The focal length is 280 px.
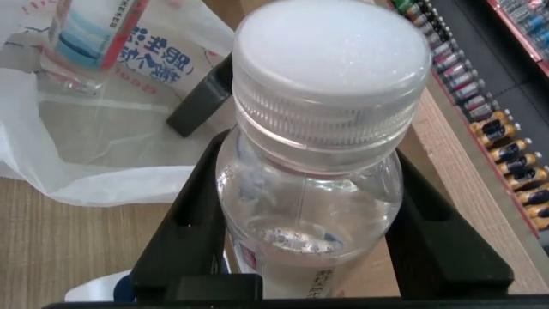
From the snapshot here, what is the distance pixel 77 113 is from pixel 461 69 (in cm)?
198.2

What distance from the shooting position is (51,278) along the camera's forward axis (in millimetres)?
209

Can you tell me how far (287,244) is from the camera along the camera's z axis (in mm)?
78

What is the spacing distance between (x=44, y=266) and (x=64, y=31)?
189 mm

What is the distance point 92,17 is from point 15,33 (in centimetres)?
10.8

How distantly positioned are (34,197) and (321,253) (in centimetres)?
25.4

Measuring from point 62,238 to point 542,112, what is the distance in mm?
2185

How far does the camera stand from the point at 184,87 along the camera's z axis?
1.273ft

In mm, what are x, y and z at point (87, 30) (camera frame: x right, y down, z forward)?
(-155, -102, 234)

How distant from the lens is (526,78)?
1.62 metres

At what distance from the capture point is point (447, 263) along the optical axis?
0.07 metres

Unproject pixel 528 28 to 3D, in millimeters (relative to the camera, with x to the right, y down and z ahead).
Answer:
(1432, -691, 1555)

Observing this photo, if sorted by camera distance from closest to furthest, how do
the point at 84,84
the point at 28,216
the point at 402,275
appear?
the point at 402,275 → the point at 28,216 → the point at 84,84

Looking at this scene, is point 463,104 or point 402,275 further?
point 463,104

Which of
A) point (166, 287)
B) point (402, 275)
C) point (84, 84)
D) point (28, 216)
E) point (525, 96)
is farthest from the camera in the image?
point (525, 96)

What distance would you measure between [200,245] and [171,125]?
0.30 m

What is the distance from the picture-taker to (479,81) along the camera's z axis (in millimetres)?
1616

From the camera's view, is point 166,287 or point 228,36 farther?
point 228,36

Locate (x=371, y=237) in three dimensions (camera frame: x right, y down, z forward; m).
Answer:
(0.028, 0.024, 0.079)

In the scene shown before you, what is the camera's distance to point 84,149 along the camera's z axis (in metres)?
0.27

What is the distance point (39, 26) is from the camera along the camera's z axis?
0.27 metres

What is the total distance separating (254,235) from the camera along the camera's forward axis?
0.265ft

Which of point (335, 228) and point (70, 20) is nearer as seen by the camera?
point (335, 228)
